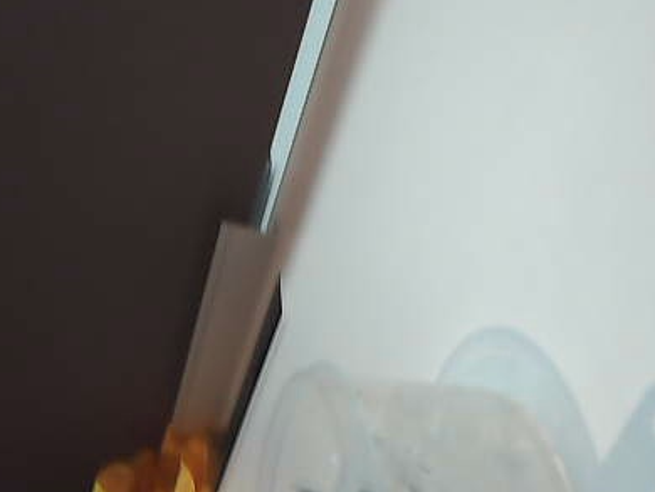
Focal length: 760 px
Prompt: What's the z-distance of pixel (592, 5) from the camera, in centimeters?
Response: It's about 25.4 centimeters away.

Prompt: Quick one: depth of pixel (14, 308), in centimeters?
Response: Around 80.7 centimeters.

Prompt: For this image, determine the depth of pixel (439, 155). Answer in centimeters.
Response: About 37.2 centimeters.

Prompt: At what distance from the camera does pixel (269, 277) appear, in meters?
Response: Somewhere near 0.751 meters.

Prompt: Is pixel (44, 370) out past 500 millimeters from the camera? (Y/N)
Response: Y.

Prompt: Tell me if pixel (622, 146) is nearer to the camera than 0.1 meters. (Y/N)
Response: N.

